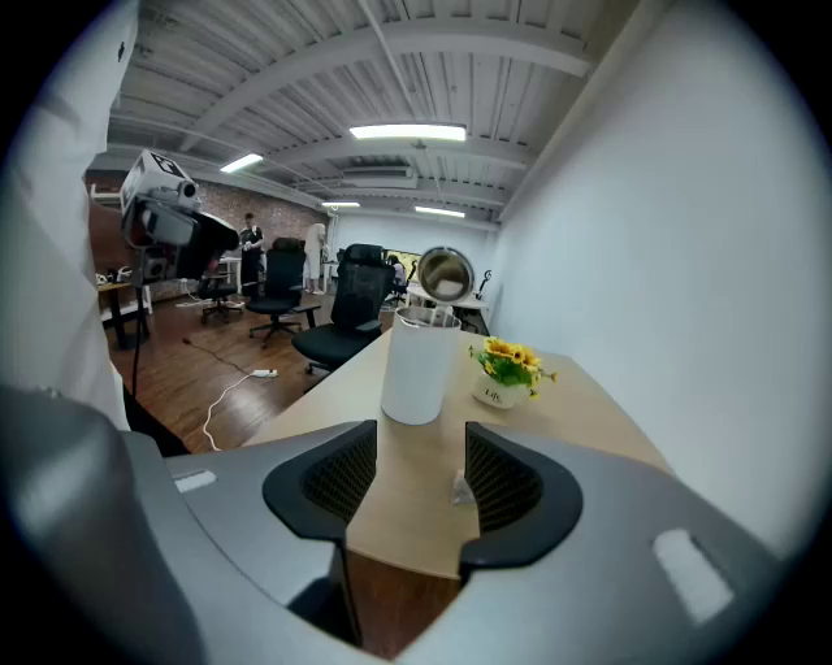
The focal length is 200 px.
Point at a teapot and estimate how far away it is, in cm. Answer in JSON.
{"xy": [419, 370], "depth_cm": 35.6}
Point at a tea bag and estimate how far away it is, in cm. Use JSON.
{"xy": [462, 487], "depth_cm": 26.1}
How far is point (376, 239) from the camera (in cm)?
522.9
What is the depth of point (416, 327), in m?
0.33
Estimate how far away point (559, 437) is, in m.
0.39
